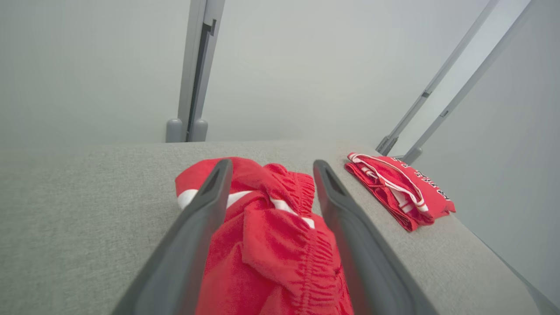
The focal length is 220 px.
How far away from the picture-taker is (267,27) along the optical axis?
525 mm

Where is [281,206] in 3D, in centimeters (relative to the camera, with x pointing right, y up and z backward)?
(0.2, -3.3, -13.3)

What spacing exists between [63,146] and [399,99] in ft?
3.982

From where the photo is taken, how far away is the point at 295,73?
0.649 metres

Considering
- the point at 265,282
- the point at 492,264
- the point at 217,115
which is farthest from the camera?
the point at 217,115

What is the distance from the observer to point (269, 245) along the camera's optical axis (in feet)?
0.360

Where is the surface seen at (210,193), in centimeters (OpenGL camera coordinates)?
(-2.6, -1.6, -8.2)

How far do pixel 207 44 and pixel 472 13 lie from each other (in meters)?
1.091

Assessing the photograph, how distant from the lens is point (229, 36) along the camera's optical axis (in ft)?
1.644

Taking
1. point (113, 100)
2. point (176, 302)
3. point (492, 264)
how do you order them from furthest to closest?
point (113, 100) > point (492, 264) > point (176, 302)

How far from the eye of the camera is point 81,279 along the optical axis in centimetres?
15.2

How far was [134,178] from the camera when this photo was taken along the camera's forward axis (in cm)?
24.5

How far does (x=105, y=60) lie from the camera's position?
1.363ft

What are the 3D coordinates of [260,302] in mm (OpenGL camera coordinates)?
(-8, -68, -96)

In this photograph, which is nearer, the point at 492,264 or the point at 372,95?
the point at 492,264

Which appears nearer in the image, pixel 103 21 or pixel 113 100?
pixel 103 21

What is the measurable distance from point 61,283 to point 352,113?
92.6 cm

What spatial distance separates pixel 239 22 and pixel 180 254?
546 millimetres

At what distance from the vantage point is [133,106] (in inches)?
19.45

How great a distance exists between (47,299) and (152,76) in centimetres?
45.4

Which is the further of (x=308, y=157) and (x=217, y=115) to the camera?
(x=217, y=115)

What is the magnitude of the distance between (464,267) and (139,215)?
456mm

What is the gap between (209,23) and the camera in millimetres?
468
